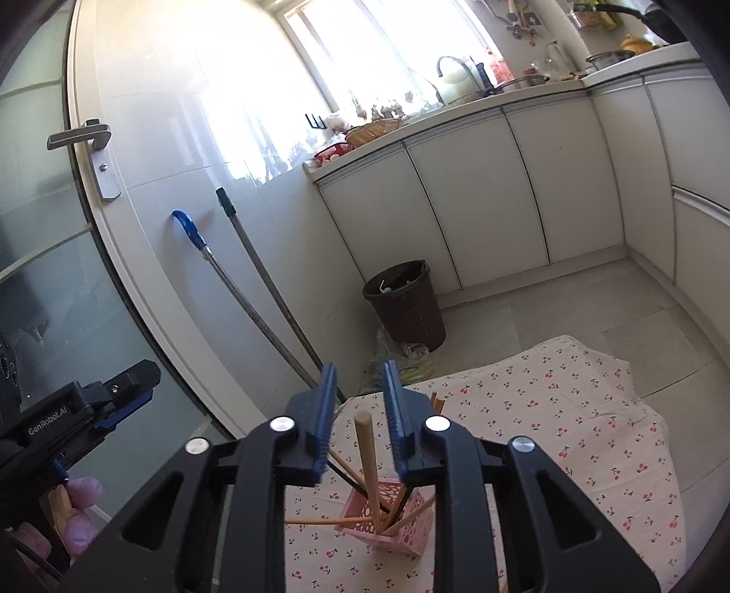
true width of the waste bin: 21.4 cm.
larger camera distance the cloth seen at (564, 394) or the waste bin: The waste bin.
